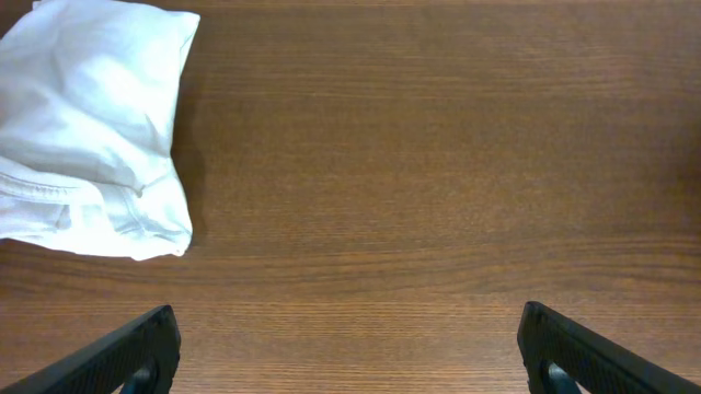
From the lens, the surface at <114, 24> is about 0.318 meters away.
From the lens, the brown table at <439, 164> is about 0.308 meters away.
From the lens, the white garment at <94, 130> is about 0.272 meters away.
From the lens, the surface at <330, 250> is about 0.289 meters away.
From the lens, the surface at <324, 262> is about 0.287 meters away.
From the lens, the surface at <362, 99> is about 0.327 meters away.
